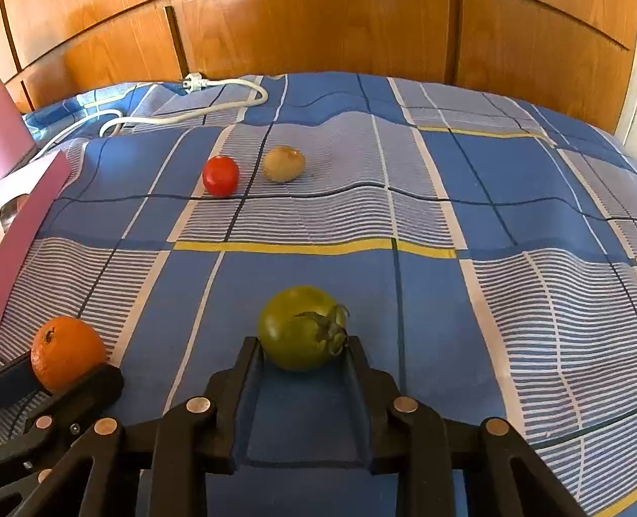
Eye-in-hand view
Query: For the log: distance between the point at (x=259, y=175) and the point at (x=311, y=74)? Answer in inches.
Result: 8.8 in
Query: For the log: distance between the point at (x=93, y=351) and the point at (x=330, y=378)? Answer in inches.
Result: 4.0 in
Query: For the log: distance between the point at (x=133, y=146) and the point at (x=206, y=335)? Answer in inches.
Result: 8.7 in
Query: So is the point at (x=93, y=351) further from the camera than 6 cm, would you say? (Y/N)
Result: Y
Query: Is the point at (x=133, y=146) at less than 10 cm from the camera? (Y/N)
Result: N
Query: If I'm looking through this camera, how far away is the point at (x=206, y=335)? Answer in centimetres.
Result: 12.9 cm
